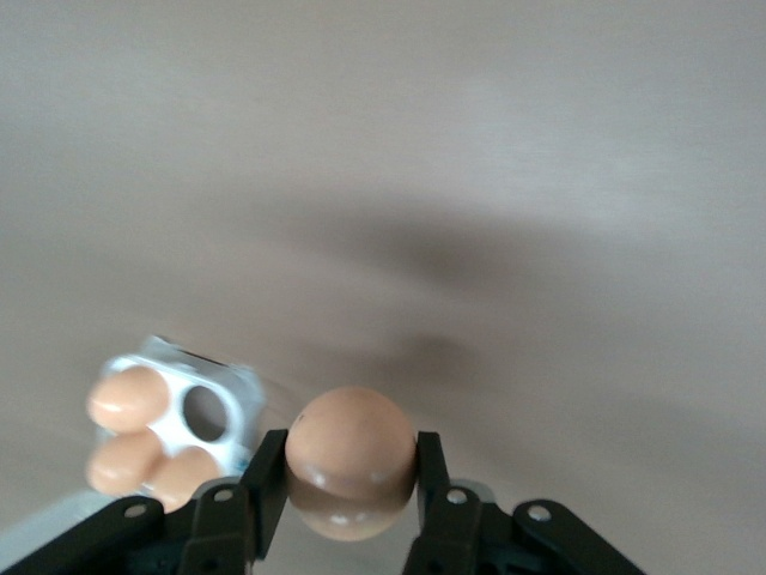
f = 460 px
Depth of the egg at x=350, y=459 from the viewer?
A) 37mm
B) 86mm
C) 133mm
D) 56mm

C)

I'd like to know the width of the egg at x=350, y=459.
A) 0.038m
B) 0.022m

A)

